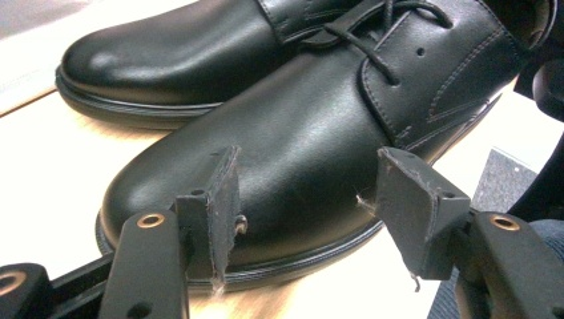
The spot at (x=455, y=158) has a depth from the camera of 21.6 centimeters.
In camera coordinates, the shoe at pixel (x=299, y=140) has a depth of 12.8 centimeters.
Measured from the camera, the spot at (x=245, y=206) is 10.5 centimeters away.
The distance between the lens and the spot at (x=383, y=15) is 13.4 centimeters.
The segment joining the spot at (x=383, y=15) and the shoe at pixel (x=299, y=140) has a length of 7.1 centimeters.
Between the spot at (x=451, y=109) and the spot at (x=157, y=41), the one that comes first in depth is the spot at (x=451, y=109).
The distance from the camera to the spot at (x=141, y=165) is 11.2 centimeters.
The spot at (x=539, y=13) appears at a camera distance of 16.9 centimeters.
